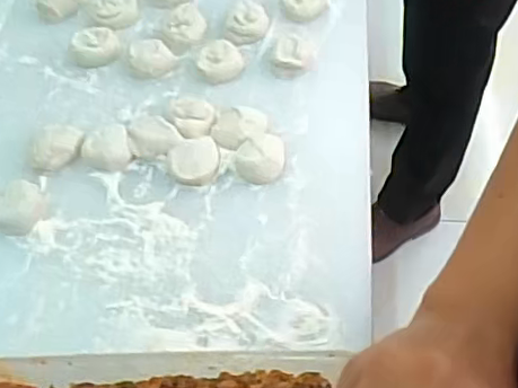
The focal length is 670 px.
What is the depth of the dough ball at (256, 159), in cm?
56.5
